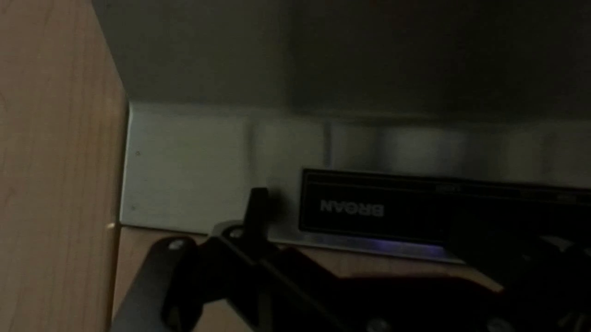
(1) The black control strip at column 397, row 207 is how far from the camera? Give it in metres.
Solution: About 0.156m from the camera.
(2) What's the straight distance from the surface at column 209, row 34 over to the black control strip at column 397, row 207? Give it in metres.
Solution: About 0.110m.
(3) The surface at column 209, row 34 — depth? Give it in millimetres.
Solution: Maybe 133mm.
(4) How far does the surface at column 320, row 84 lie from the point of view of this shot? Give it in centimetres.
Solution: Estimated at 15.0cm.
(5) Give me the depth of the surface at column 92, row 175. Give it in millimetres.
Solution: It's roughly 189mm from the lens.
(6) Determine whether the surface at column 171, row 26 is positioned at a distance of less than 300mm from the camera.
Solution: yep
